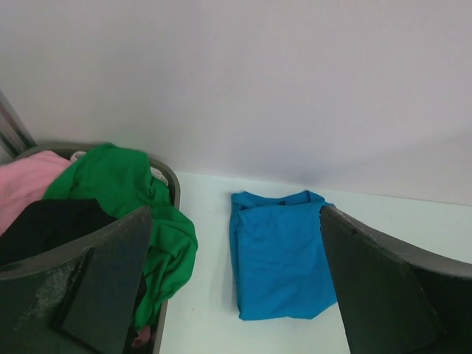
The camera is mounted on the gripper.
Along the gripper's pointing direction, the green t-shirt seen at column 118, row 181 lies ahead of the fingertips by 21.1 cm.
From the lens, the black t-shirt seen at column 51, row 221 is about 32.6 cm away.
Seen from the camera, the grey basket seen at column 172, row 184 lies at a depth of 48.1 cm.
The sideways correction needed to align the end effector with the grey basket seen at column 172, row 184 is 10.8 cm to the left.
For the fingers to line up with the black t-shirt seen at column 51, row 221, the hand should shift 21.1 cm to the left.
